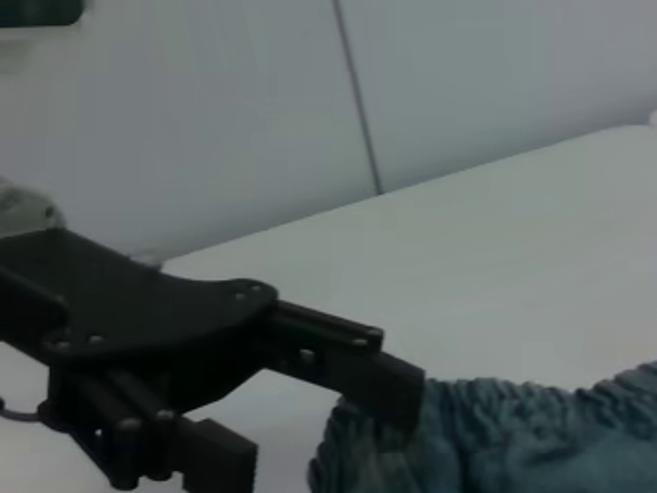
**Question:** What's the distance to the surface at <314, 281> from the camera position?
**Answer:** 73.3 centimeters from the camera.

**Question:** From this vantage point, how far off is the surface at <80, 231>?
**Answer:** It's 82.7 centimeters away.

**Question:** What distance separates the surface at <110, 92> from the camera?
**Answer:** Somewhere near 80.0 centimeters.

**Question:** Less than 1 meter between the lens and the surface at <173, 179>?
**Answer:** Yes

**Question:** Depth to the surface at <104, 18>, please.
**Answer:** That's 78.2 centimeters.

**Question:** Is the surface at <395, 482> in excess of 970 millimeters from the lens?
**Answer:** No

